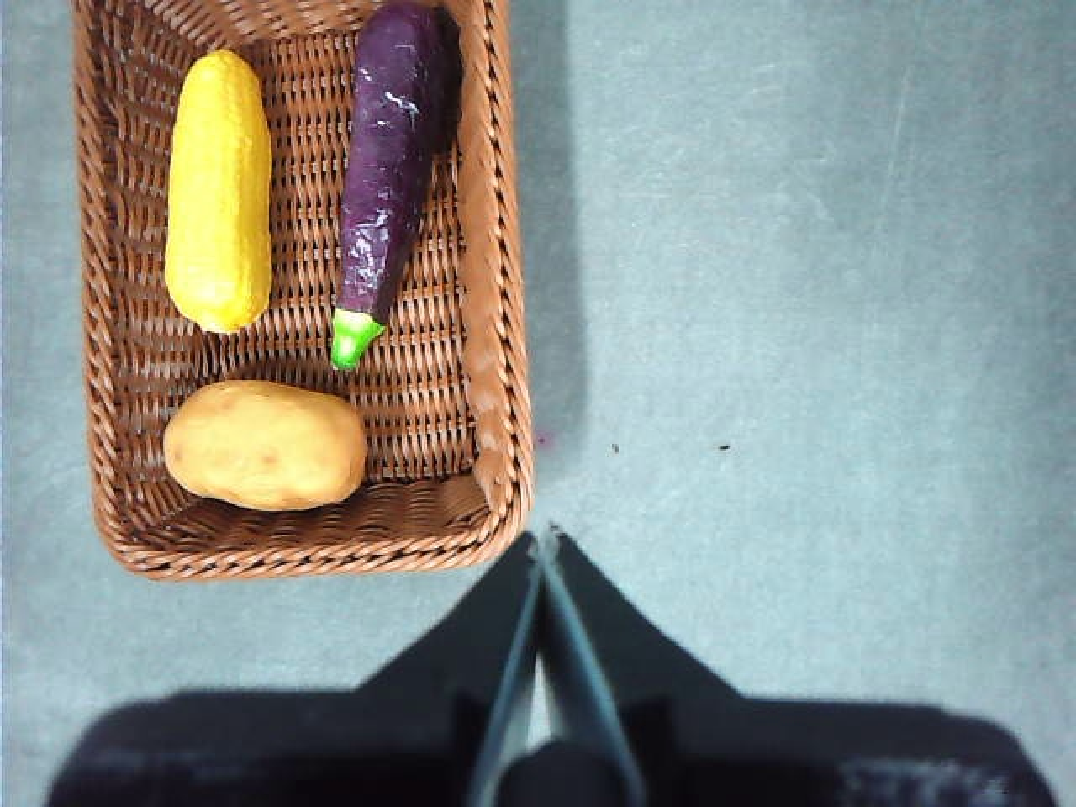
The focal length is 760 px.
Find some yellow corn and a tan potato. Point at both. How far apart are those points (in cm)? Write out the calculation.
Yellow corn: pixel (221, 189), depth ≈ 34.1 cm
Tan potato: pixel (263, 444), depth ≈ 32.2 cm
Offset across the image ≈ 11.6 cm
Depth offset = 34.1 − 32.2 = 1.9 cm
Straight-line distance = √(offset across the image² + depth offset²) = √(11.6² + 1.9²) = 11.8 cm
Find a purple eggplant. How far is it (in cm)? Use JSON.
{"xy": [390, 160], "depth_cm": 33.9}
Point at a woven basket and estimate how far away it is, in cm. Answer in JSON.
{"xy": [496, 271], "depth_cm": 30.6}
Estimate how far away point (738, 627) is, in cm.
36.5
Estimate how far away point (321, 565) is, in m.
0.310
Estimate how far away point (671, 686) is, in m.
0.080
